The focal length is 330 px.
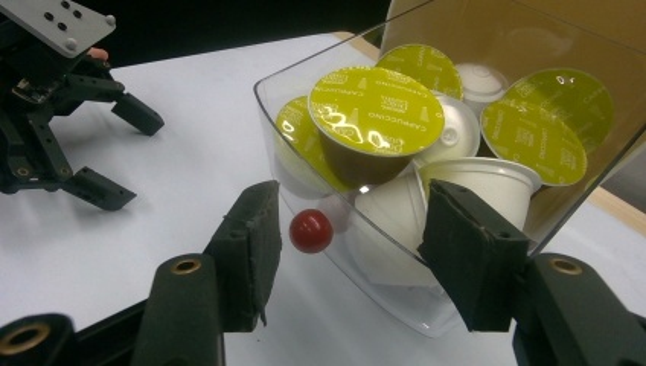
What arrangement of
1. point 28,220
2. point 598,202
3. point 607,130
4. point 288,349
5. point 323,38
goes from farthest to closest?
point 323,38 > point 598,202 > point 28,220 > point 288,349 > point 607,130

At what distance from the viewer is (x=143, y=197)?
267 mm

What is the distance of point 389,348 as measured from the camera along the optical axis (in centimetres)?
21.7

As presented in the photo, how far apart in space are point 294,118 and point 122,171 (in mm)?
205

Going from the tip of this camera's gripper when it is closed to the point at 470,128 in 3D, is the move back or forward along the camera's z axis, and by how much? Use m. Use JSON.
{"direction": "forward", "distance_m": 0.038}

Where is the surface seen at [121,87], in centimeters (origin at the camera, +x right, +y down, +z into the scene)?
(-17.7, -8.4, 29.0)

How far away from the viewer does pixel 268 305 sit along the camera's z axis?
223 millimetres

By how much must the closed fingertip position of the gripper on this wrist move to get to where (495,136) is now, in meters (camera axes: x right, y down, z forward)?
(0.071, -0.028, 0.040)

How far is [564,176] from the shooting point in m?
0.142

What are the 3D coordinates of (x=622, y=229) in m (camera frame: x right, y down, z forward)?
(0.312, 0.049, 0.342)

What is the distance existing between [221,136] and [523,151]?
0.269 metres

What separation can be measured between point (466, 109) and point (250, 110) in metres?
0.268

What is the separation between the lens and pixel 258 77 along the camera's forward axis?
424 mm

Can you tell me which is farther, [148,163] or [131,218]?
[148,163]

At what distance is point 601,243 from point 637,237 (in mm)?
53

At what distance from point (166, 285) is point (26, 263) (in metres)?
0.229

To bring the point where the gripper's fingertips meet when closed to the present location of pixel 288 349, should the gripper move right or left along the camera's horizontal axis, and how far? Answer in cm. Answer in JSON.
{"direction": "left", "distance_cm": 3.0}

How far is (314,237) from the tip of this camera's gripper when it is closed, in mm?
17

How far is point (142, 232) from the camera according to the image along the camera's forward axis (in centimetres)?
24.5

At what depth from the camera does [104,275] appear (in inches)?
8.61

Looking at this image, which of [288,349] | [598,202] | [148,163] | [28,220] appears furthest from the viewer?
[598,202]

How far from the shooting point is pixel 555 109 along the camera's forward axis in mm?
169

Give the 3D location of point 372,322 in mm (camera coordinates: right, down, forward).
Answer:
(34, 96, 227)

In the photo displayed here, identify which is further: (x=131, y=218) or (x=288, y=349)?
(x=131, y=218)

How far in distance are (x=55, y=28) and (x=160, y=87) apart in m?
0.188

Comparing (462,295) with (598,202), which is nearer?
(462,295)

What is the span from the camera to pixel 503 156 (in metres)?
0.145
